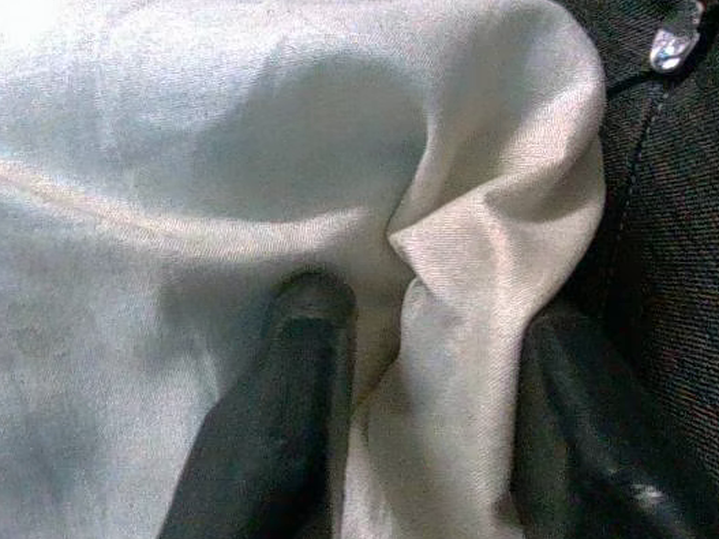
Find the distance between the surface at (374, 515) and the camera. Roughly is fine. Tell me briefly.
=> 95 mm.
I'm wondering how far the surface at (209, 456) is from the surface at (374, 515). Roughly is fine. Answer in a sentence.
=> The distance is about 43 mm.
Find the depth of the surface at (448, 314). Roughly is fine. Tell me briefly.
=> 84 mm or so.
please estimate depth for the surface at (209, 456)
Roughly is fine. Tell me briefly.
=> Maybe 62 mm.
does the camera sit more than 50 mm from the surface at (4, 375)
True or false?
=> true
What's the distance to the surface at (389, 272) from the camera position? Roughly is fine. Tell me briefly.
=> About 95 mm.
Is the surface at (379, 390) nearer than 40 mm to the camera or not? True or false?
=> false
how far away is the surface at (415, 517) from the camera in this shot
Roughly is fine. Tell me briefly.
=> Estimated at 88 mm.
